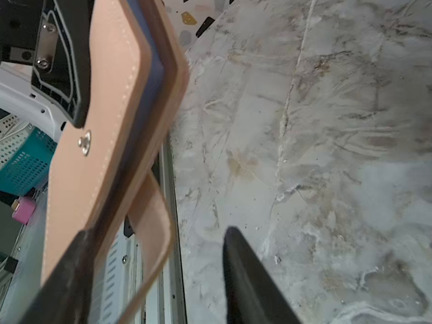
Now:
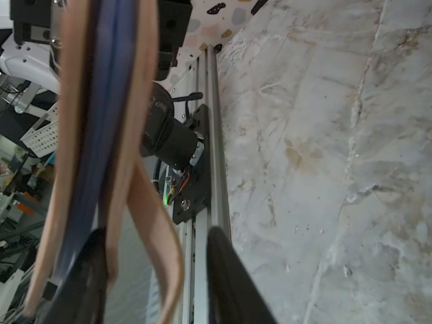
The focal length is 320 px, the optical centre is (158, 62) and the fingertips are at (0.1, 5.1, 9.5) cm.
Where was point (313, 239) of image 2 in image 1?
[250, 235]
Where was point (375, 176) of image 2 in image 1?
[298, 177]
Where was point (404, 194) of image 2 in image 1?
[319, 190]
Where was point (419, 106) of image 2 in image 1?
[330, 118]
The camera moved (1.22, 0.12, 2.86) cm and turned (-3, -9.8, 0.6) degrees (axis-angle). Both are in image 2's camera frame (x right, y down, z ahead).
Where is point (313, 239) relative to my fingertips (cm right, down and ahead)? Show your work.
In image 1: (250, 235)
Lens distortion: small
Without the rotation = (250, 235) rotated by (3, 9.8, -0.6) degrees = (311, 223)
Shift in y = 223 - 239 = -16 px
Pixels from centre = 223 - 62 = 161 px
Depth = (focal length * move down - pixels from centre * move ahead) / shift = (320 * 0.12 - 161 * 2.86) / (-16) = (38.4 - 460.46) / (-16) = -422.06 / (-16) = 26.4 cm
Right of the camera ~ 12.9 cm
Down from the camera ~ 13.6 cm
From the fingertips = (right, down, depth) - fingertips = (12.9, 13.6, 26.4) - (0.1, 5.1, 9.5) = (12.8, 8.5, 16.9) cm
Between the fingers? no
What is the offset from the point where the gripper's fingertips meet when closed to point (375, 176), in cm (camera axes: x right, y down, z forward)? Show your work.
In image 1: (298, 177)
Lens distortion: small
Without the rotation = (298, 177) rotated by (3, 9.8, -0.6) degrees = (367, 167)
Shift in y = 167 - 176 = -9 px, too small to triangulate
Depth by eye ~ 25.2 cm
Right of the camera ~ 17.2 cm
Down from the camera ~ 8.3 cm
From the fingertips = (right, down, depth) - fingertips = (17.2, 8.3, 25.2) - (0.1, 5.1, 9.5) = (17.1, 3.2, 15.7) cm
Between the fingers? no
